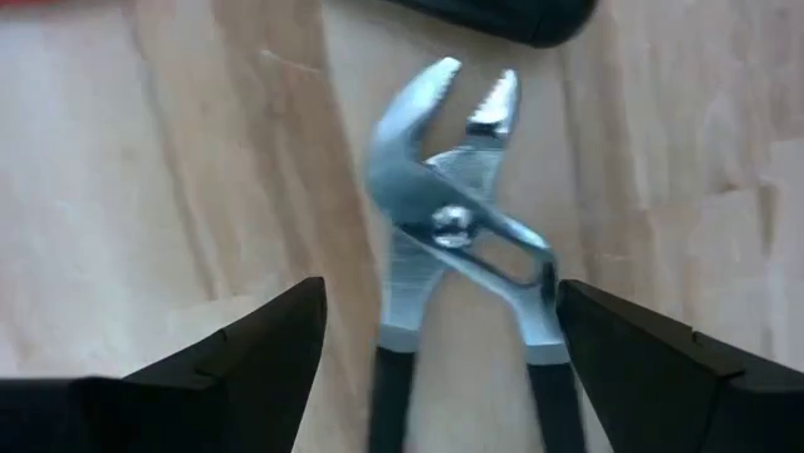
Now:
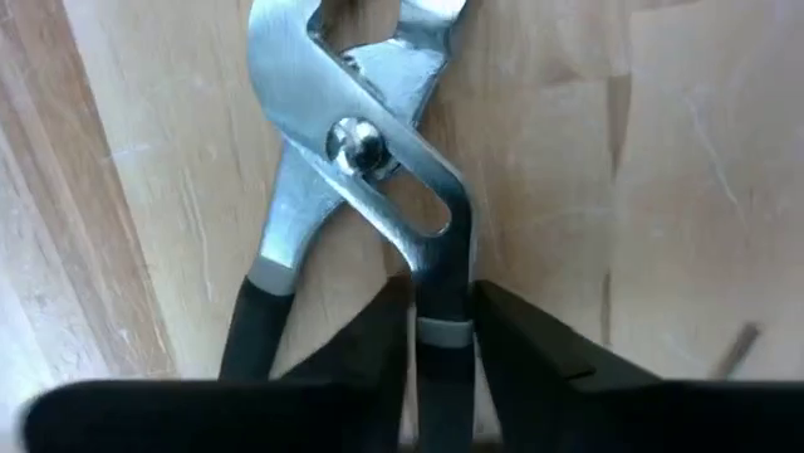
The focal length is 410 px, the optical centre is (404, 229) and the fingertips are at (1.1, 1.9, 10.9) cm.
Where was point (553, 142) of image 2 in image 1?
[722, 234]
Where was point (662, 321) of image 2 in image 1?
out of view
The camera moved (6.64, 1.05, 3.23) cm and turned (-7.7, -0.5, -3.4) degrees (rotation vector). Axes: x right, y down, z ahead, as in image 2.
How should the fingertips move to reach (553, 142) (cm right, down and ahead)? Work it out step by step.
Same point in image 1: (722, 234)
Lens distortion: small
Without the rotation = (722, 234) rotated by (7.7, 0.5, 3.4) degrees = (730, 198)
Disparity in x = 730 - 553 = 177 px
Pixels from centre = 730 - 404 = 326 px
Depth = (focal length · move right - pixels from centre · move ahead) / disparity = (410 · 6.64 - 326 · 3.23) / 177 = (2722.4 - 1052.98) / 177 = 1669.42 / 177 = 9.4 cm
Right of the camera = (x - centre x) · depth / focal length = (553 - 404) · 9.4 / 410 = 3.4 cm
Down from the camera = (y - centre y) · depth / focal length = (142 - 229) · 9.4 / 410 = -2.0 cm
Offset = (right, down, depth) - fingertips = (3.4, -2.0, 9.4) - (1.1, 1.9, 10.9) = (2.3, -3.9, -1.5) cm
Between the fingers? no
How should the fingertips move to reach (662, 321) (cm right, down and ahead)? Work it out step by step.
Same point in image 1: out of view, so can't triangulate
Estimated depth ≈ 10.3 cm
Right of the camera = (x - centre x) · depth / focal length = (662 - 404) · 10.3 / 410 = 6.5 cm
Down from the camera = (y - centre y) · depth / focal length = (321 - 229) · 10.3 / 410 = 2.3 cm
Offset = (right, down, depth) - fingertips = (6.5, 2.3, 10.3) - (1.1, 1.9, 10.9) = (5.4, 0.4, -0.6) cm
Between the fingers? no
